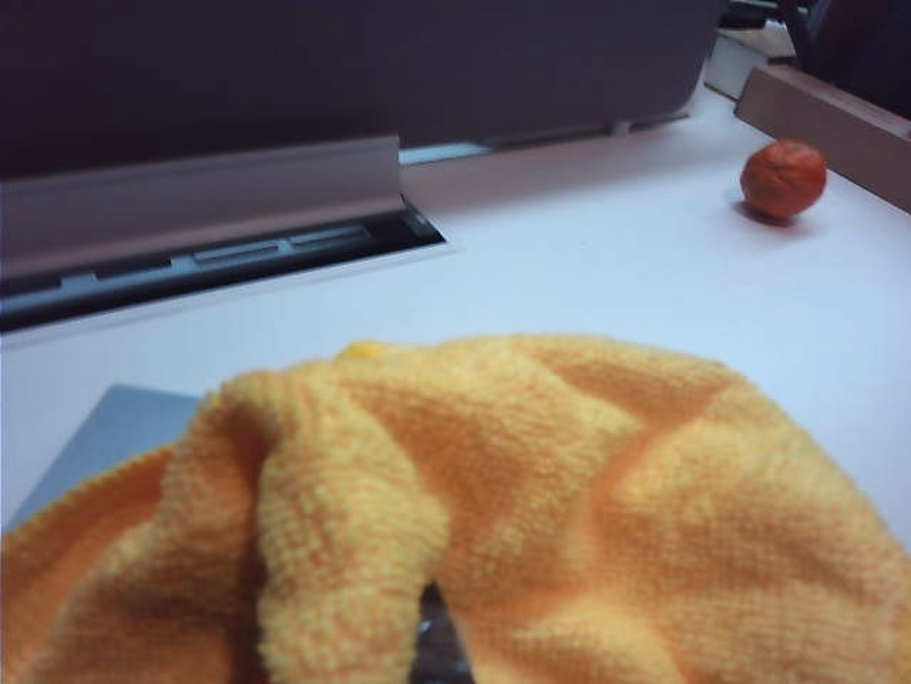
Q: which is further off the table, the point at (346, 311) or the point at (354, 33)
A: The point at (354, 33)
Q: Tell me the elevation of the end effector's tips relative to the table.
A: 21.2cm
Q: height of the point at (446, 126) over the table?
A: 4.6cm
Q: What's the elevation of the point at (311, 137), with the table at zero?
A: 5.2cm
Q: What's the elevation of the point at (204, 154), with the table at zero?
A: 5.4cm
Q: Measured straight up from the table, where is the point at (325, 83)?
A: 9.9cm
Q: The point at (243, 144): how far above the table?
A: 5.3cm
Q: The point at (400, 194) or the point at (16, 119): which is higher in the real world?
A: The point at (16, 119)
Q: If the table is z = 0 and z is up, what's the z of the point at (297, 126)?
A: 6.4cm
